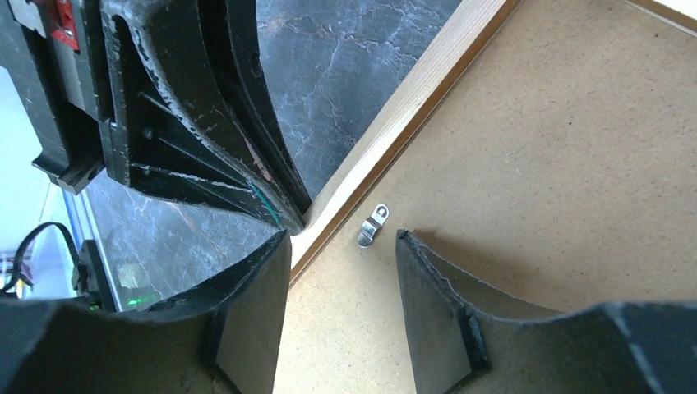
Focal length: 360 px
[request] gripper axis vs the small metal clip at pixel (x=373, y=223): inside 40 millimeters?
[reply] yes
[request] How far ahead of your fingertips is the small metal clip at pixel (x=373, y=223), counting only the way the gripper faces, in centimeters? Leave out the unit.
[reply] 1.2
